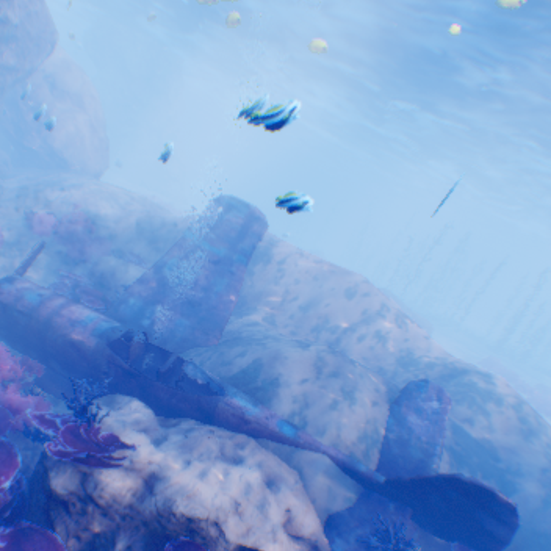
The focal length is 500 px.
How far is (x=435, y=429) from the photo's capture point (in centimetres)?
918

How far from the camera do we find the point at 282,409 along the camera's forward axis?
343 inches

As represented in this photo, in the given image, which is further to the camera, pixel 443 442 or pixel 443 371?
pixel 443 371

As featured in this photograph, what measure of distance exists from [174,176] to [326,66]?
1997 centimetres

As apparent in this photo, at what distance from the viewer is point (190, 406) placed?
8707 mm

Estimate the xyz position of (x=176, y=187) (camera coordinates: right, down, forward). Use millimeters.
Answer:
(-10897, -9035, 55014)

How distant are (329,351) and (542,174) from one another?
33.6 m

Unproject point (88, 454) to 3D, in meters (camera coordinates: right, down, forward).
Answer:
(-2.49, 2.38, 6.14)

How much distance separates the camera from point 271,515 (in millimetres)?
6690

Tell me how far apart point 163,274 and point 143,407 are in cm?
495

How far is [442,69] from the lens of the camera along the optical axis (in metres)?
26.9

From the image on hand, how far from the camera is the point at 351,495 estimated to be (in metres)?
7.94

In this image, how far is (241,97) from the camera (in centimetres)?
6188

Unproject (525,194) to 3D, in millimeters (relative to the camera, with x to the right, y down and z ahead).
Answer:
(20897, -6267, 46938)

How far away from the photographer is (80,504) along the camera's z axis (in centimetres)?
600

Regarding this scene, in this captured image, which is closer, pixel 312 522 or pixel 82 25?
pixel 312 522

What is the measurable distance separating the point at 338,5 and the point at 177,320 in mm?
18762

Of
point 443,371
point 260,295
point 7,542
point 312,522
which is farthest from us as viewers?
point 260,295

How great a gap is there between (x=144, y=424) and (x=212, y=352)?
3183 mm

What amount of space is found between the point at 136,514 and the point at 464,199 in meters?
64.4

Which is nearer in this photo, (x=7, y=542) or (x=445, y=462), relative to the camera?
(x=7, y=542)

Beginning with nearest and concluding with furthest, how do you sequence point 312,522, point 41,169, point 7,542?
point 7,542 → point 312,522 → point 41,169

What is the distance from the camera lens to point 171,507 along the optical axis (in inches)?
231
